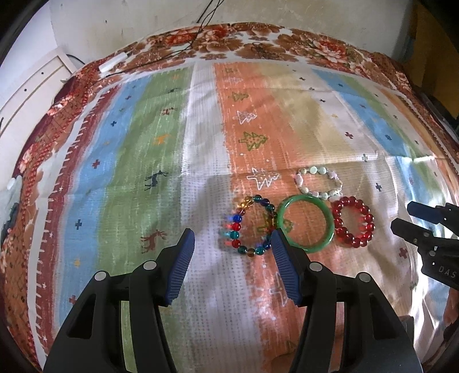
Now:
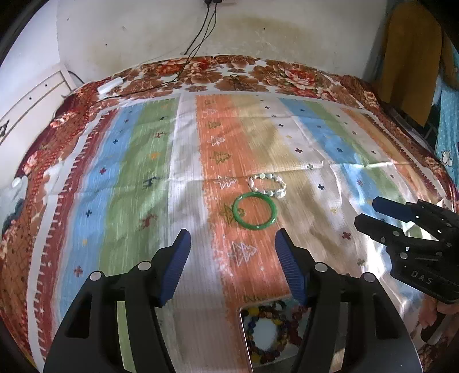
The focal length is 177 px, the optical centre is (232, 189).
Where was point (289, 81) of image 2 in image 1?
[319, 52]
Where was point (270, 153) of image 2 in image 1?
[318, 136]
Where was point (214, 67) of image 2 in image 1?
[232, 35]
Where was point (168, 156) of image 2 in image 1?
[180, 140]
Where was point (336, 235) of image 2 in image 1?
[393, 252]
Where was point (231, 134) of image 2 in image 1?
[264, 109]
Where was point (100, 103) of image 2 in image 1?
[101, 81]
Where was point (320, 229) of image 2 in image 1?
[378, 245]
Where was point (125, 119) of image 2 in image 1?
[128, 96]
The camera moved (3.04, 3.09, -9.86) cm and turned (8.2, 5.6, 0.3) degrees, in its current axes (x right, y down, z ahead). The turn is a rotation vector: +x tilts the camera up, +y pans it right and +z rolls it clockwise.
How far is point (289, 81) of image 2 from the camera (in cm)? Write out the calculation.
Same point in image 1: (319, 52)
Lens distortion: too large to triangulate
Depth ≈ 73.3 cm
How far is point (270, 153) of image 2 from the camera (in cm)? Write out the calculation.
Same point in image 1: (318, 136)
Lens distortion: too large to triangulate
Depth ≈ 38.1 cm
